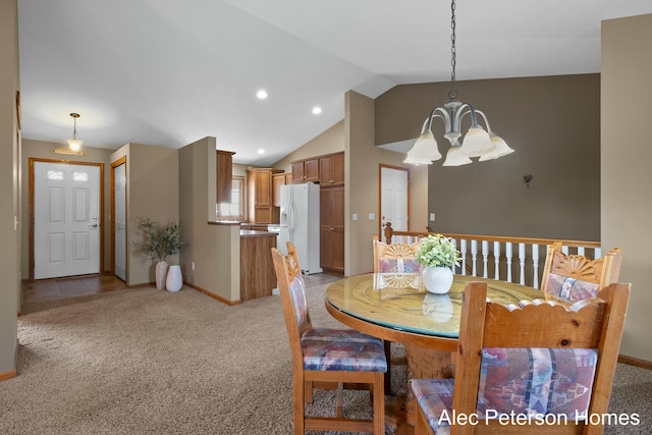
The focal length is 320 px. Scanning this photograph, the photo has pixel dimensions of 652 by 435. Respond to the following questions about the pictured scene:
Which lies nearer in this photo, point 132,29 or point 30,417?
point 30,417

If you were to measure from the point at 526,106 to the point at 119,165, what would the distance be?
6.15 m

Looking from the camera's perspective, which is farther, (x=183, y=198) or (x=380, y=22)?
(x=183, y=198)

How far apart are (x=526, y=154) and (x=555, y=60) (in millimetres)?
1158

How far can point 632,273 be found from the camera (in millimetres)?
2514

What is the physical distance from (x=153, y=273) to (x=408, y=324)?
482 cm

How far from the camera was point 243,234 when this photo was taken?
4184 millimetres

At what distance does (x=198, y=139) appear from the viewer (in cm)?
554

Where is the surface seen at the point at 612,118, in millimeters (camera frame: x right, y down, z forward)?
(2332, -803, 2609)

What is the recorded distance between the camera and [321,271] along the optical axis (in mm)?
6070

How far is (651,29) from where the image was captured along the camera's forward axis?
2.45m

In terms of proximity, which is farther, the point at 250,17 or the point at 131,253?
the point at 131,253

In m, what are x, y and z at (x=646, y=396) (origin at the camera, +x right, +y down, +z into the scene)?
(2.03, 1.14, 2.03)

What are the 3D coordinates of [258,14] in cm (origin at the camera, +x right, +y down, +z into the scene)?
(-71, -213, 337)

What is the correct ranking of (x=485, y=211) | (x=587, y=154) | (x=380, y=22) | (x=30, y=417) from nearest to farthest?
(x=30, y=417) < (x=380, y=22) < (x=587, y=154) < (x=485, y=211)

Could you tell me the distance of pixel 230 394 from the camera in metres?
2.02

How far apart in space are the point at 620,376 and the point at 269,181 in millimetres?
6311

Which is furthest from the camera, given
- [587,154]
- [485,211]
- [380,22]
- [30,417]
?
[485,211]

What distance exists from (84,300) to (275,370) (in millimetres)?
3272

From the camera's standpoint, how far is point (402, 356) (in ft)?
8.50

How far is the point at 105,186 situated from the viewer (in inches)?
222

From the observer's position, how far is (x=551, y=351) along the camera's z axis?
2.70 ft

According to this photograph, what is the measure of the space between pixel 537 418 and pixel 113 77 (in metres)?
4.93
